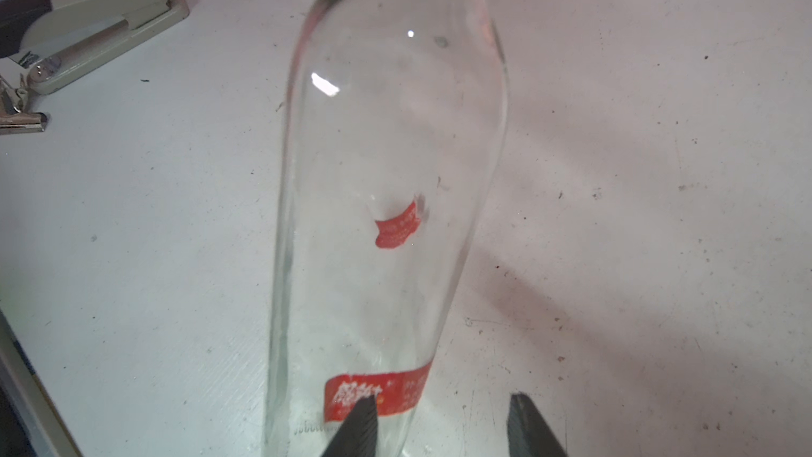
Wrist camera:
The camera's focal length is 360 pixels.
Question: Does the ray from the fingers go within 0.02 m of the red label at (400, 226)? (Y/N)
Answer: N

Question: Tell me whether the jaws would still fall short of the red label at (400, 226) once pushed 0.36 m along their axis. (Y/N)
Answer: N

